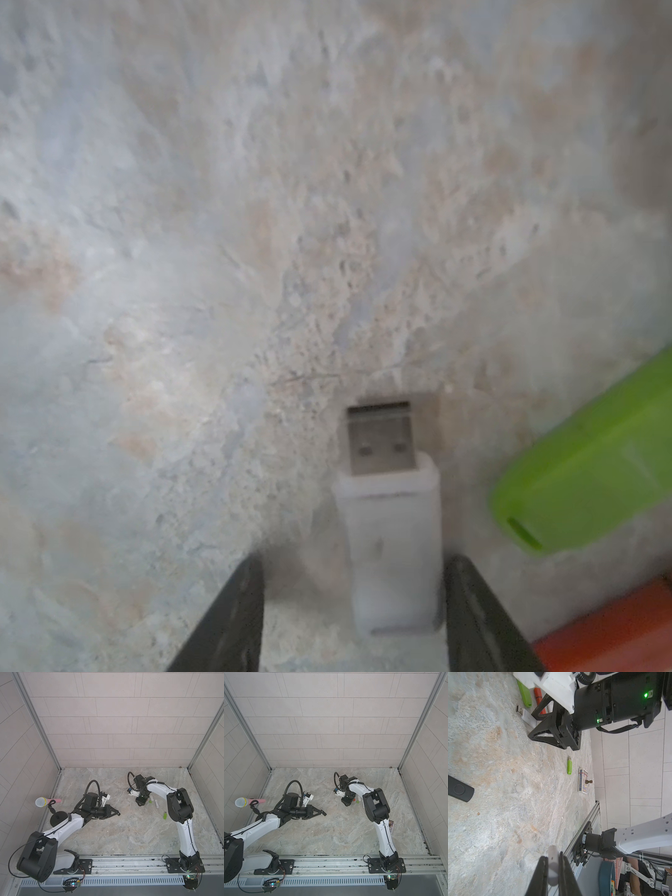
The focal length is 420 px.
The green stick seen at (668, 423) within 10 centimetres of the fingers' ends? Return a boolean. true
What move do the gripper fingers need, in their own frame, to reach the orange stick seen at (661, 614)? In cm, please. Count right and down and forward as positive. 6.5, 0.3, -0.6
